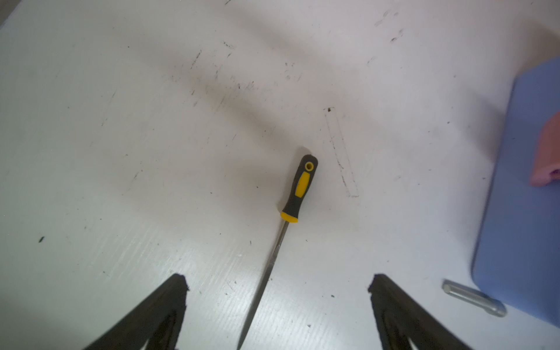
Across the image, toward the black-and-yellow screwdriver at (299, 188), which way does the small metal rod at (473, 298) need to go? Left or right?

left

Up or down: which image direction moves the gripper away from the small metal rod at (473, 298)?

up

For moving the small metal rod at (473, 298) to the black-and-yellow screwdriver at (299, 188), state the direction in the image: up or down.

up

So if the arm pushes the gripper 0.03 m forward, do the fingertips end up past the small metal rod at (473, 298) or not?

no

